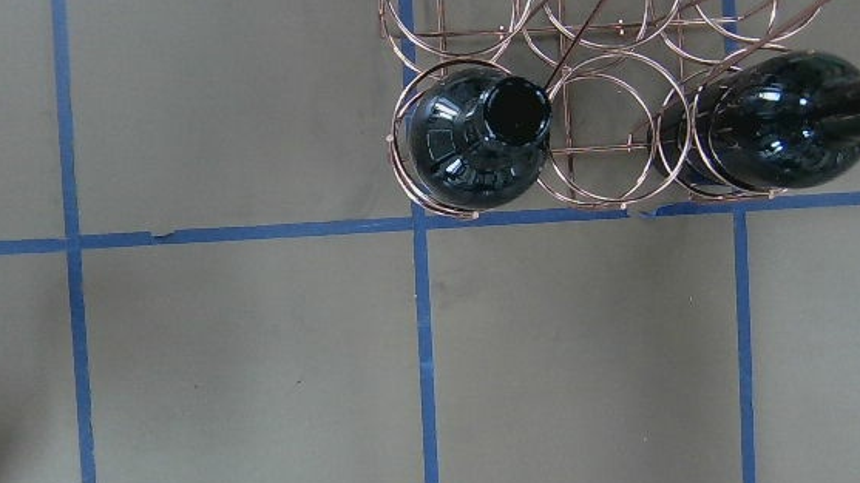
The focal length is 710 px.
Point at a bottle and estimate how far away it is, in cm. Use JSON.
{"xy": [479, 127], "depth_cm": 27.4}
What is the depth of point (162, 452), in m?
0.513
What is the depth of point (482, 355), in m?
0.526
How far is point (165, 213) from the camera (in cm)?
50.8
